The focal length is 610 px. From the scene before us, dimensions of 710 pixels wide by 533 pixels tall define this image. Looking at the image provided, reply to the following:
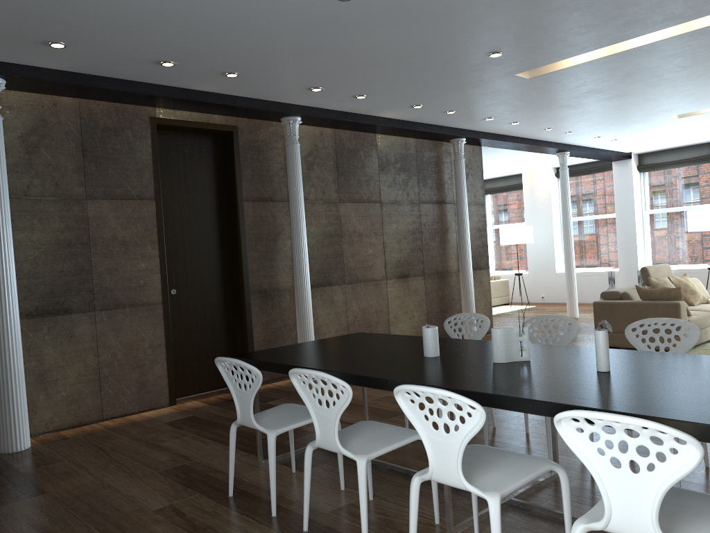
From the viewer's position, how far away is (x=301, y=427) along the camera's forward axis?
4.89 metres

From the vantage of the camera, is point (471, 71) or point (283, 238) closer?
point (471, 71)

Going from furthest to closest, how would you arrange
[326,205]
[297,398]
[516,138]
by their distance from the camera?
1. [516,138]
2. [326,205]
3. [297,398]

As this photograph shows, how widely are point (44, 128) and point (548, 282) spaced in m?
11.0

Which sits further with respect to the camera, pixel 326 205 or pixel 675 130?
pixel 675 130

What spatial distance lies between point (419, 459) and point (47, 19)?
3725mm

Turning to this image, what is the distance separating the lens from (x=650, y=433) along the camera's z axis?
1730 mm

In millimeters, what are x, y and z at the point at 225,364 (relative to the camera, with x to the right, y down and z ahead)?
(-721, 543, 3430)

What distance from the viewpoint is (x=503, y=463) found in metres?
2.51

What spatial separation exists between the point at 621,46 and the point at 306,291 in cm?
388

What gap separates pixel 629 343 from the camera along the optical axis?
7.18m

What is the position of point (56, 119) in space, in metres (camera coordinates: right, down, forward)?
(-2.60, -1.28, 5.36)

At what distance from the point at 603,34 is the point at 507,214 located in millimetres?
9936

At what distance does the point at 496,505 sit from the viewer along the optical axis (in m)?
2.20

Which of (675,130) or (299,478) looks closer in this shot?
(299,478)

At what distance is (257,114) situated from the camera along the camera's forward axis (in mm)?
6476

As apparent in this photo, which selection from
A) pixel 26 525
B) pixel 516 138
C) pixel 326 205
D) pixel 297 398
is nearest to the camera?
pixel 26 525

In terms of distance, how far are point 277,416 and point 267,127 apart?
163 inches

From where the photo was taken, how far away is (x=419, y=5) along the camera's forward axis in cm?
418

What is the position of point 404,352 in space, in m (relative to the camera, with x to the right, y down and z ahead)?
(0.30, 0.52, 3.72)

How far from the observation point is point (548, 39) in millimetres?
5056

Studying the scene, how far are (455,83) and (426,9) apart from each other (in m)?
2.01

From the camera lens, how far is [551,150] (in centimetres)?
1037
